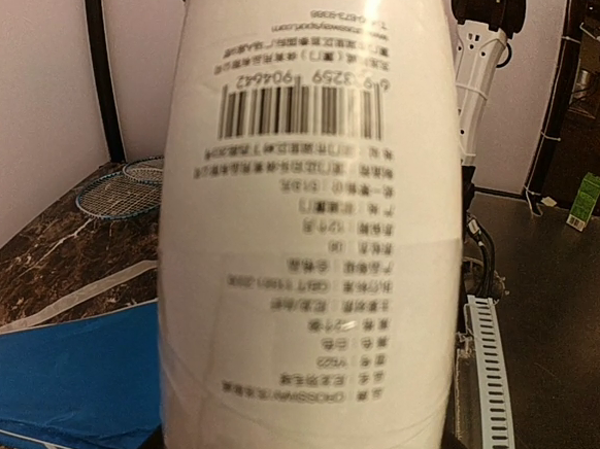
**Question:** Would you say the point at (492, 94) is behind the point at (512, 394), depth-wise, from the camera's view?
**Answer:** yep

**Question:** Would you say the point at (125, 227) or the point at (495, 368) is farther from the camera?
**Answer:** the point at (125, 227)

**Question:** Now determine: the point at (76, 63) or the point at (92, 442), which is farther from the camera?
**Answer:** the point at (76, 63)

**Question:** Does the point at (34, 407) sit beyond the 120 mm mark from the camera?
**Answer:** yep

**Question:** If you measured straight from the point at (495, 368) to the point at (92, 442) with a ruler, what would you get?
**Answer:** approx. 436 mm

